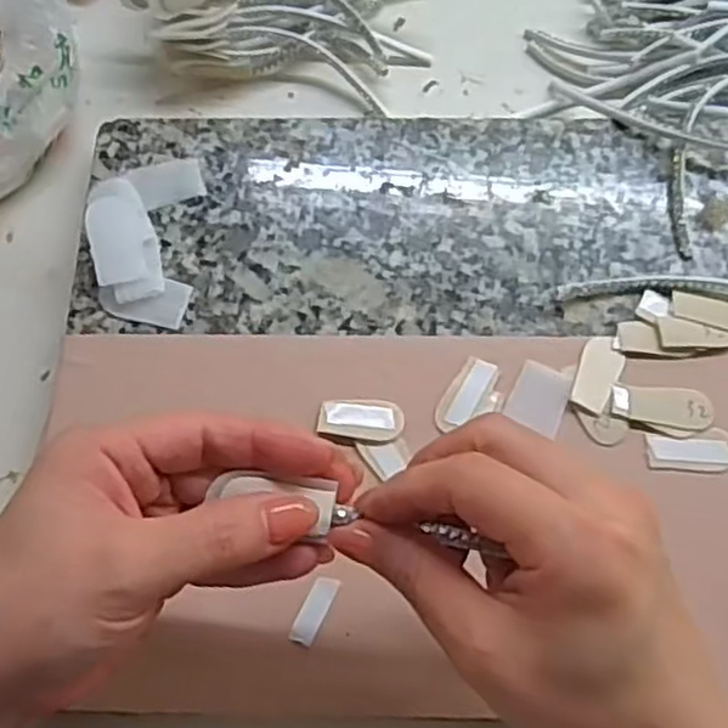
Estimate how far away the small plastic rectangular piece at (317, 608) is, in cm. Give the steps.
Endpoints: (331, 578), (296, 645)
Actual size ≈ 3.1 cm
Size in the image = √((331 - 296)² + (645 - 578)²) = 76 px
Focal length ≈ 810 px
Distance = focal length · actual size / size in the image = 810 · 3.1 / 76 = 33.0 cm
